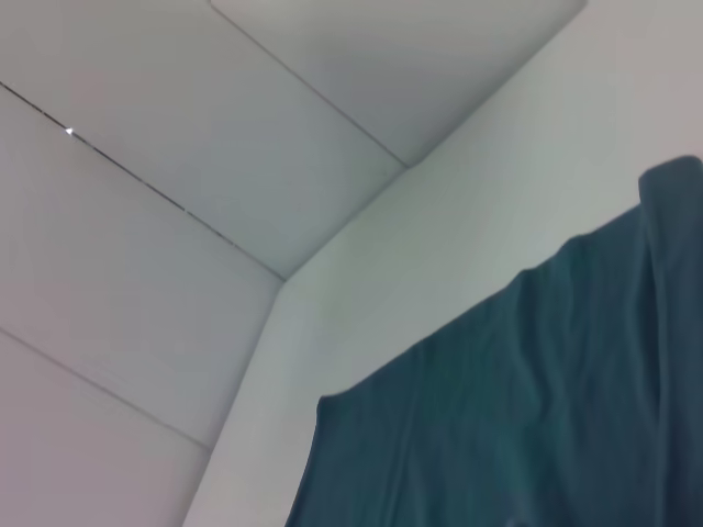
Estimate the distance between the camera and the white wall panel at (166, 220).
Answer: 1264 millimetres.
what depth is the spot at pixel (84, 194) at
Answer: 1189 millimetres.
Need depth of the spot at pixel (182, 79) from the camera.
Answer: 1088 millimetres.
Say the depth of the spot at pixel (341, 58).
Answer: 989 millimetres.
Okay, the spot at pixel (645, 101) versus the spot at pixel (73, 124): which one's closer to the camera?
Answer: The spot at pixel (645, 101).
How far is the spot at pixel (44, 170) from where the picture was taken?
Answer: 1166 millimetres.
